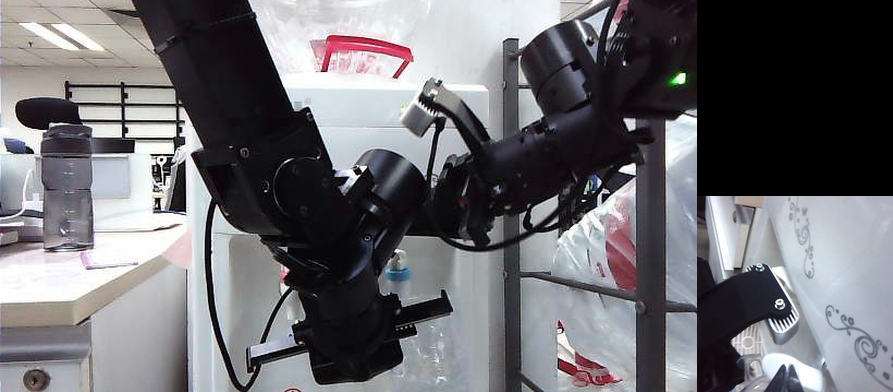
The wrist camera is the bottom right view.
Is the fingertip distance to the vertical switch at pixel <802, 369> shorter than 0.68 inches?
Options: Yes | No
No
